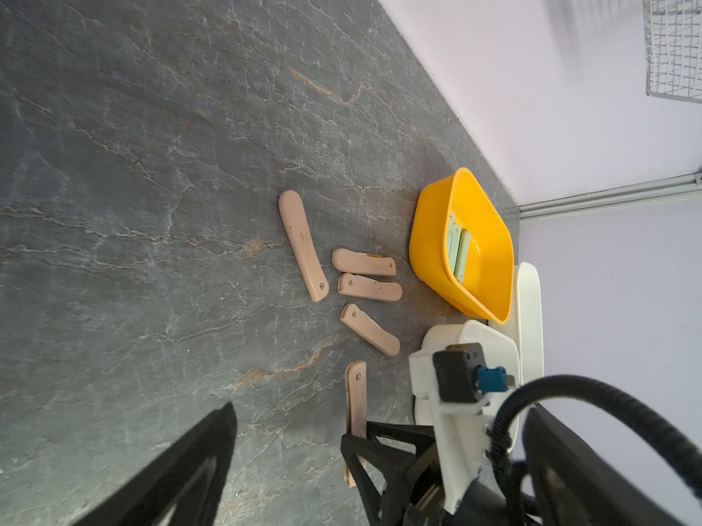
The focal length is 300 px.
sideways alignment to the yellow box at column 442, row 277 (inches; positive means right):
+3.6
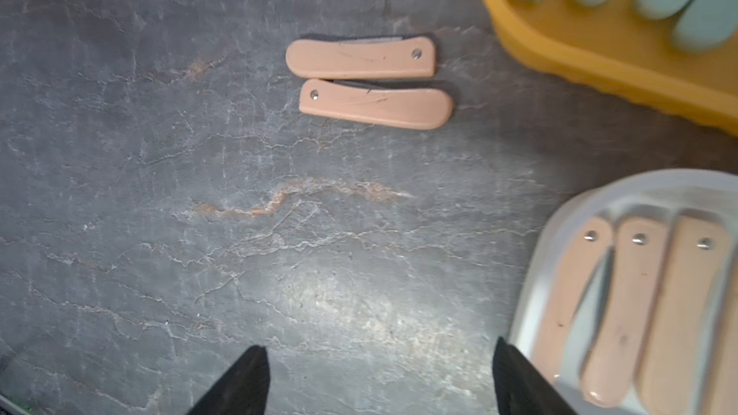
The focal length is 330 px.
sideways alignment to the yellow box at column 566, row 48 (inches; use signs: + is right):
+2.8
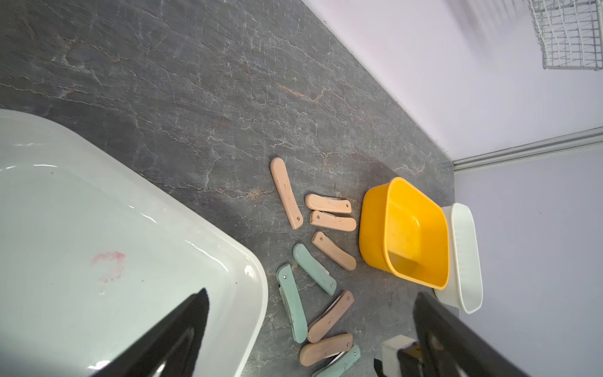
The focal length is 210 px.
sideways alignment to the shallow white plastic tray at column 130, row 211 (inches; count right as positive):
-6.6
